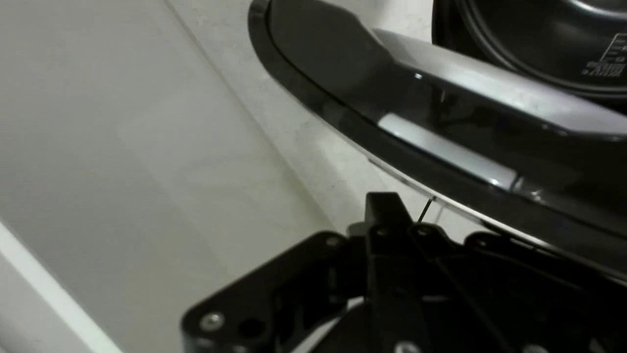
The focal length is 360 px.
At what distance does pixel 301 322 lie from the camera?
0.360 feet

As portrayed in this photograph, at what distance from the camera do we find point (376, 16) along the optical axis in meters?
0.52

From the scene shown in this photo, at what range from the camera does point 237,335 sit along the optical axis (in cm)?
8.5

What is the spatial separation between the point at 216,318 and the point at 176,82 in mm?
530

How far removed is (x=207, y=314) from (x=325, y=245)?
0.141 feet

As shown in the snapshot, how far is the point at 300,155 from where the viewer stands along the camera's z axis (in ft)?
2.13

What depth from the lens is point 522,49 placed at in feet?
0.97

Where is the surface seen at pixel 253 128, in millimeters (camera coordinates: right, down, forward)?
(-106, -84, 613)

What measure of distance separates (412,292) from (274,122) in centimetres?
57.6

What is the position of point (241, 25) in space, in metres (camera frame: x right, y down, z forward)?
(-0.131, -0.270, 0.637)

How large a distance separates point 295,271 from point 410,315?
3.7 cm

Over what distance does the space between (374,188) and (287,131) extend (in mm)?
186

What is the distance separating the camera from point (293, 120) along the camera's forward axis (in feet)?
2.10

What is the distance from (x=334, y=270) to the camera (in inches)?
4.63

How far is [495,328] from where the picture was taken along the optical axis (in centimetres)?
7.5

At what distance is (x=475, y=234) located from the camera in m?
0.12

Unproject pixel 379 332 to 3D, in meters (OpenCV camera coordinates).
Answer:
(0.013, 0.032, 0.074)
